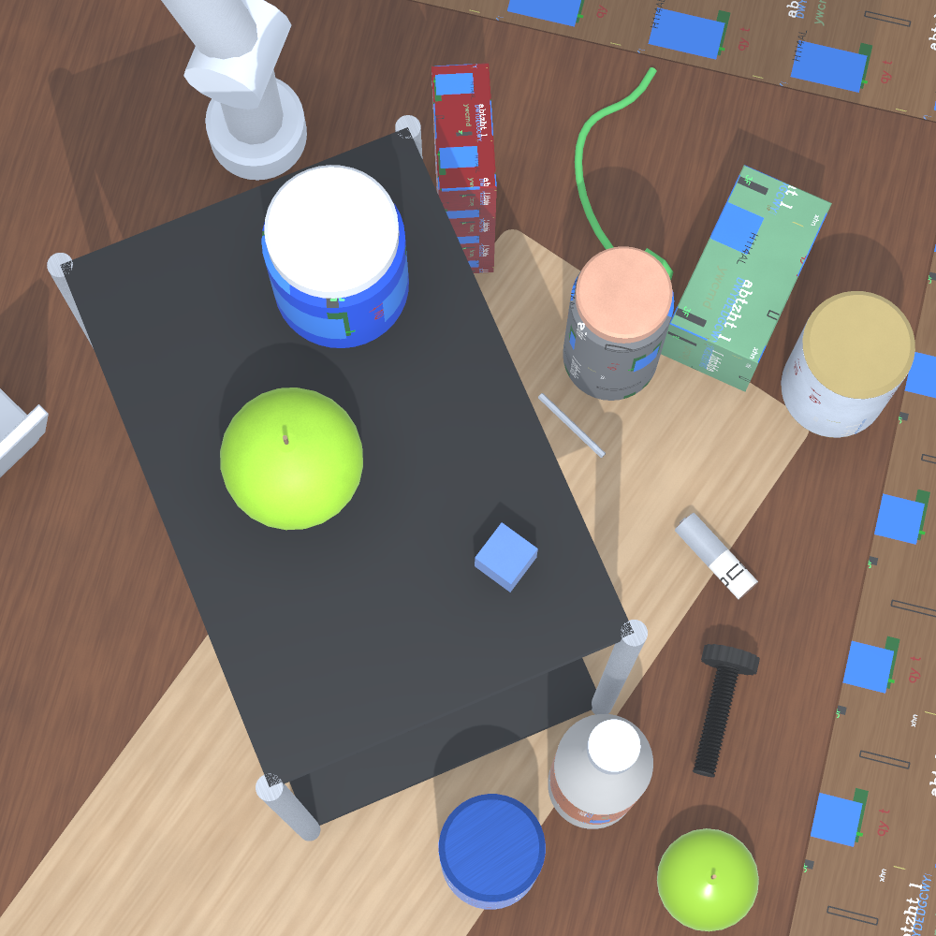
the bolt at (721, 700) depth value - 146 cm.
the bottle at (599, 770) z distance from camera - 126 cm.
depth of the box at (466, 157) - 140 cm.
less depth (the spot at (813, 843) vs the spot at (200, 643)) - The spot at (200, 643).
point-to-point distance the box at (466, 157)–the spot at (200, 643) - 38 cm.
